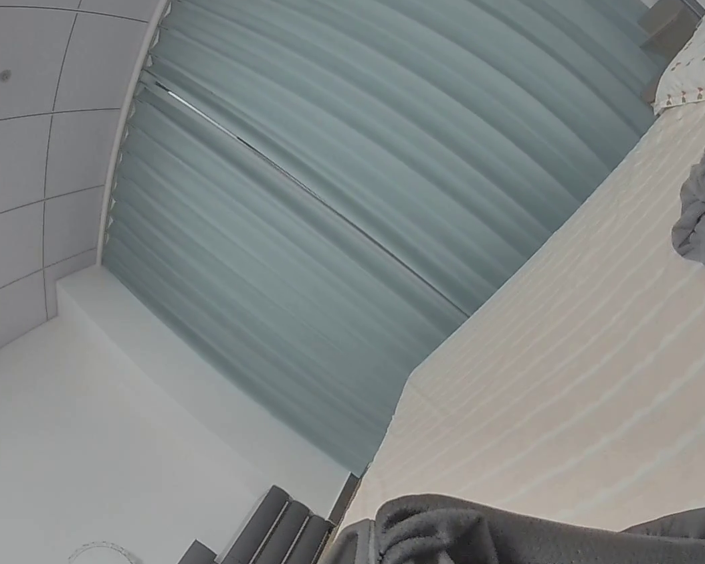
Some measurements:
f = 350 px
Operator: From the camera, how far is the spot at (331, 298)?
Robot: roughly 2.02 m
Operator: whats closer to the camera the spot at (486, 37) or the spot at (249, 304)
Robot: the spot at (486, 37)
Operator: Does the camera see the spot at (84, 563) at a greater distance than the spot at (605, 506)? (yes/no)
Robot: yes
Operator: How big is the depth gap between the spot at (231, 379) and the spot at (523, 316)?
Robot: roughly 1.71 m
